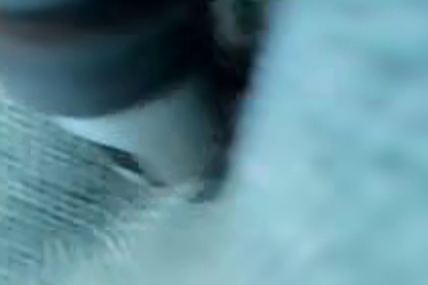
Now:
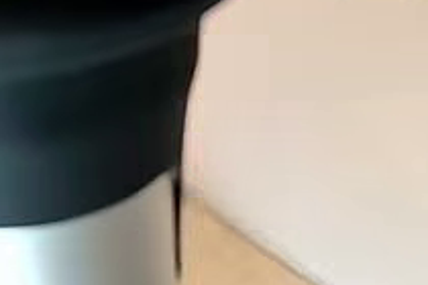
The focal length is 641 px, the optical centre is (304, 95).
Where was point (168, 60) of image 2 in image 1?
on the gripper
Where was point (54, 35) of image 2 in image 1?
on the gripper
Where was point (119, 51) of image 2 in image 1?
on the gripper
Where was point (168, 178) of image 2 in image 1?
on the gripper
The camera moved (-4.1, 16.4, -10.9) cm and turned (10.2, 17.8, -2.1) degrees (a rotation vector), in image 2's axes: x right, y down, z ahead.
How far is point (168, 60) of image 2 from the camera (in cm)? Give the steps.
Same point in image 1: it moves with the camera, so can't triangulate
Depth ≈ 6.6 cm
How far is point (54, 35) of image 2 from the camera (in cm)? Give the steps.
Same point in image 1: it moves with the camera, so can't triangulate
Depth ≈ 5.3 cm
